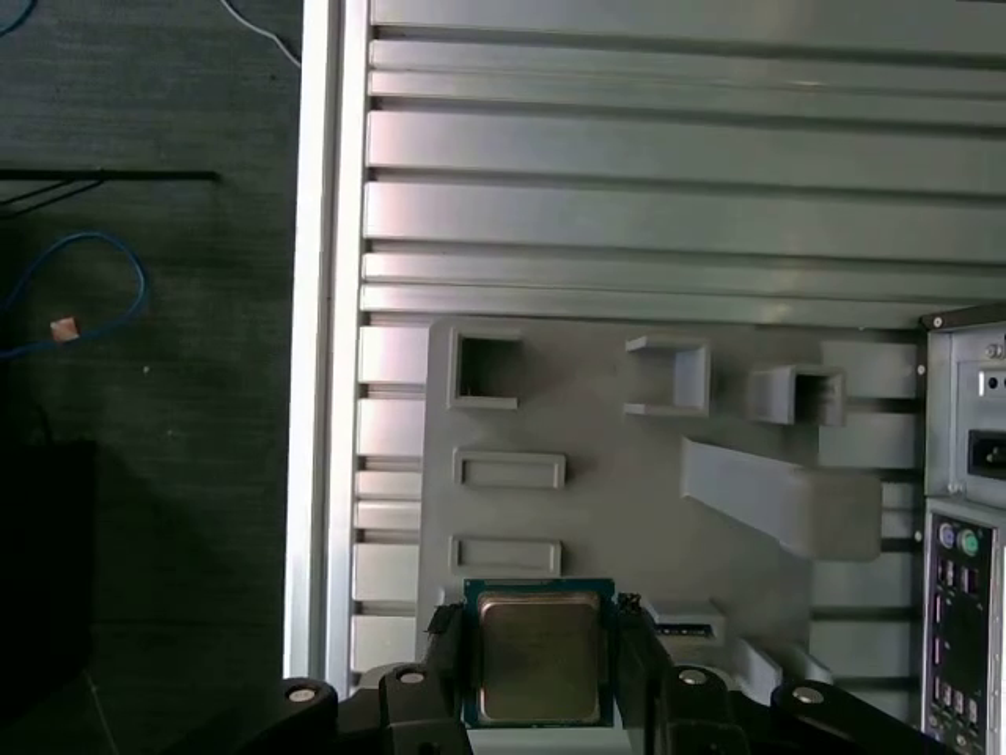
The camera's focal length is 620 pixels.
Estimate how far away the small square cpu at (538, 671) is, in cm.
14.5
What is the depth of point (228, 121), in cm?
118.7
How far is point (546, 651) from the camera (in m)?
0.149
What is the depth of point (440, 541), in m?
0.335
